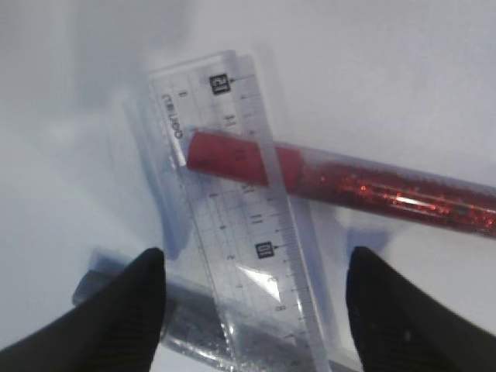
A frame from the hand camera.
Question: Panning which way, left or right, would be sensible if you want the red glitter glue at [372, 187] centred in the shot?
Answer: Right.

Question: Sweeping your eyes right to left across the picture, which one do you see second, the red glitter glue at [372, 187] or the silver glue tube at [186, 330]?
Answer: The silver glue tube.

